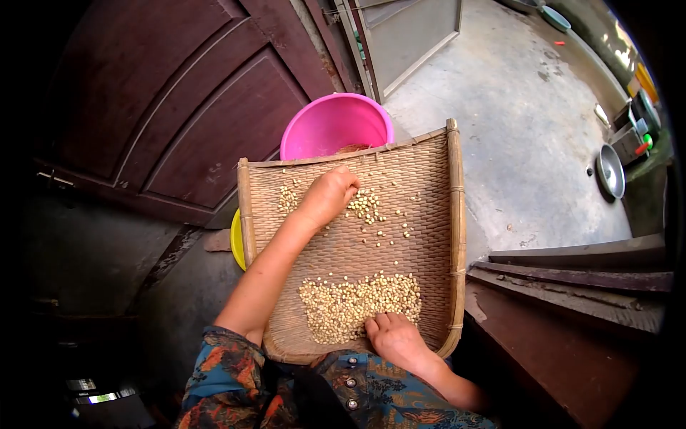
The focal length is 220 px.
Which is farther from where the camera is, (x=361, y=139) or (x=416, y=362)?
(x=361, y=139)

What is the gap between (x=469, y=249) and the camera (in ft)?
2.458

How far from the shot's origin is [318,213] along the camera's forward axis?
33.4 centimetres

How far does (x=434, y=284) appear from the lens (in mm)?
343

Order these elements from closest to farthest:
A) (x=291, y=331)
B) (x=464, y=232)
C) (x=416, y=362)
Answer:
(x=416, y=362) → (x=464, y=232) → (x=291, y=331)

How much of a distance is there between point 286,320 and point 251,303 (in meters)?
0.146

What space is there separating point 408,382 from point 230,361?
222 mm

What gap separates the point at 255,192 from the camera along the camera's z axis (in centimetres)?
43.3

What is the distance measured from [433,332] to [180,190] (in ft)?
2.850

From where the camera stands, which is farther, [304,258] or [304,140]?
[304,140]

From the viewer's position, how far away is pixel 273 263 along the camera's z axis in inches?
11.78

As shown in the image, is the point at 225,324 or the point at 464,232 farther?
the point at 464,232

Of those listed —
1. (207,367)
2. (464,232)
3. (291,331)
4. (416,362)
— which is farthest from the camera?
(291,331)

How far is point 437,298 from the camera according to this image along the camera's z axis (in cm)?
32.8

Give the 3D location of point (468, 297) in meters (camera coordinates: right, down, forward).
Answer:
(0.356, 0.242, 0.530)

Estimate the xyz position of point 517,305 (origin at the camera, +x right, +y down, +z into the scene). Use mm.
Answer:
(331, 175, 298)

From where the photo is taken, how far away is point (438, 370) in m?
0.239

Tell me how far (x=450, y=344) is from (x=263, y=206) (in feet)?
1.394

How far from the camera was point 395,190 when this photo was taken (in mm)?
410

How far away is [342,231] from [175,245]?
1154mm

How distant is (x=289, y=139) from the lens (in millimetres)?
682

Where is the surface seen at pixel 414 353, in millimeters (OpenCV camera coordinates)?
(101, 203, 263)

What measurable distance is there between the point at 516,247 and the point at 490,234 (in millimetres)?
176
